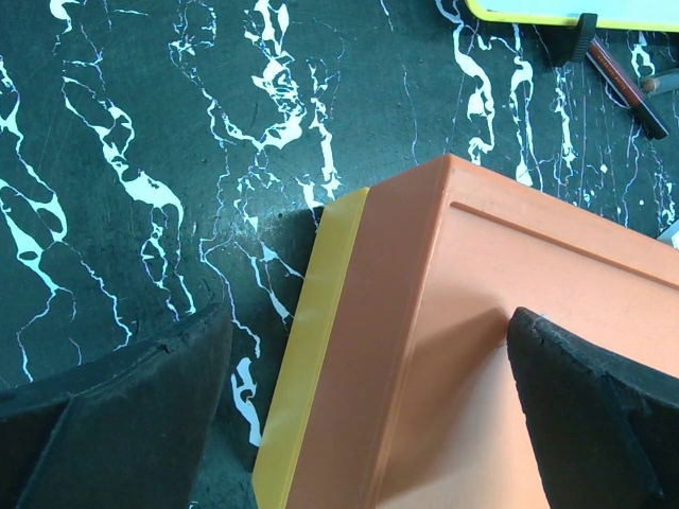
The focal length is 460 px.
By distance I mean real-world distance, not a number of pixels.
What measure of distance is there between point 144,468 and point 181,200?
0.182m

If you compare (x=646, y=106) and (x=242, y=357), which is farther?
(x=646, y=106)

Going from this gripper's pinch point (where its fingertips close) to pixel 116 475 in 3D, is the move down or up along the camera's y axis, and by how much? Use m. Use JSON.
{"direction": "down", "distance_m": 0.021}

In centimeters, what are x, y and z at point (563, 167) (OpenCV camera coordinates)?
(17.0, -6.6, 33.4)

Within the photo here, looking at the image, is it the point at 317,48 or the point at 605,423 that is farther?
the point at 317,48

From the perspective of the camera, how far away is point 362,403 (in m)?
0.147

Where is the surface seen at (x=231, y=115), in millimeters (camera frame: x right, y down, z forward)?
(-60, -78, 264)

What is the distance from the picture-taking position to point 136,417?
9.1 centimetres

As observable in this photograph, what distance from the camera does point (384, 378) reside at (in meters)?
0.139

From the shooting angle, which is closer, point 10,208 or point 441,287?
point 441,287

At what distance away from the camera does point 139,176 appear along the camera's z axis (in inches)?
9.83

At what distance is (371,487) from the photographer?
0.429 ft

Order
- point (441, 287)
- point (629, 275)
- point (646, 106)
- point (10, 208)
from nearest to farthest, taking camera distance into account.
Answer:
point (441, 287) < point (629, 275) < point (10, 208) < point (646, 106)

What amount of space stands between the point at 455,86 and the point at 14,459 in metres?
0.308

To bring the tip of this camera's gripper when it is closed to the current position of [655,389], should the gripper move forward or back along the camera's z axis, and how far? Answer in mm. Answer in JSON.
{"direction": "back", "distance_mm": 72}

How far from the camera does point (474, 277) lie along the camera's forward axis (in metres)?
0.142

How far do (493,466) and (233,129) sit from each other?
213mm

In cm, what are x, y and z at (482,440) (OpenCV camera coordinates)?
(4.6, 6.0, 14.3)

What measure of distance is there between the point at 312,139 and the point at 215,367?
174 millimetres

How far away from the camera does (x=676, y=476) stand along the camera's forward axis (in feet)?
0.210

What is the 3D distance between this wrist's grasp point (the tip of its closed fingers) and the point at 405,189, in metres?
0.046

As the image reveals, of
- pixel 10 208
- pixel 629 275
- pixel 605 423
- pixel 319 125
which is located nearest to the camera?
pixel 605 423

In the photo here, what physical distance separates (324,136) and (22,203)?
159 millimetres

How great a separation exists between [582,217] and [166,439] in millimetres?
144

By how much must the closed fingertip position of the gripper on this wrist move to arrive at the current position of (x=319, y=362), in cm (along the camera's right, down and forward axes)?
(-1.7, 2.6, 4.4)

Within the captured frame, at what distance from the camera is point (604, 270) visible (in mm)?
160

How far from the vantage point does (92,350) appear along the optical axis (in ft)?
0.795
